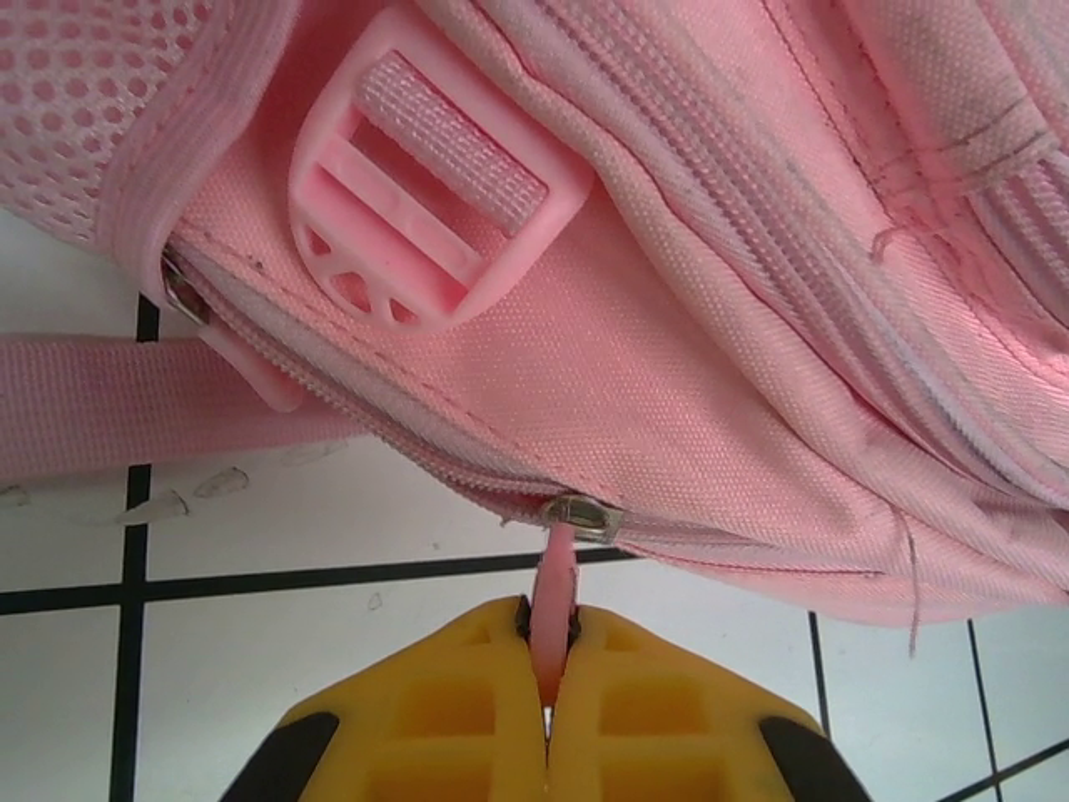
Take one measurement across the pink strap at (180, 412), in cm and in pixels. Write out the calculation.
Real span: about 2.5 cm
Edges: (180, 338), (180, 458)
Span in pixels = 458 - 338 = 120 px
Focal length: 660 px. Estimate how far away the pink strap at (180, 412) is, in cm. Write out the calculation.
Depth = focal length * real span / span in pixels = 660 * 2.5 / 120 = 13.8 cm
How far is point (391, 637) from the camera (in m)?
0.150
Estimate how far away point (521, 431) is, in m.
0.078
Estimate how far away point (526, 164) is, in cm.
6.5
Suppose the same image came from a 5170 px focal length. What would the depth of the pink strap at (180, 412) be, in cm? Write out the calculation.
Depth = focal length * real span / span in pixels = 5170 * 2.5 / 120 = 107.7 cm
